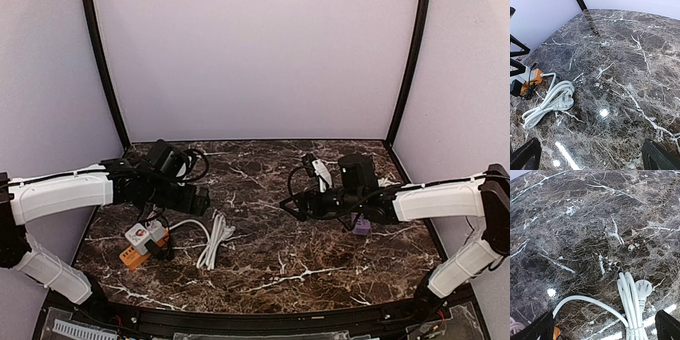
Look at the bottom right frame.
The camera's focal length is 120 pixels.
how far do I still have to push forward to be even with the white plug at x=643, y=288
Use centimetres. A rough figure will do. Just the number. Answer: 10
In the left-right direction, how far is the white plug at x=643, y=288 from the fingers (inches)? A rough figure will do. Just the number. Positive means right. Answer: 3
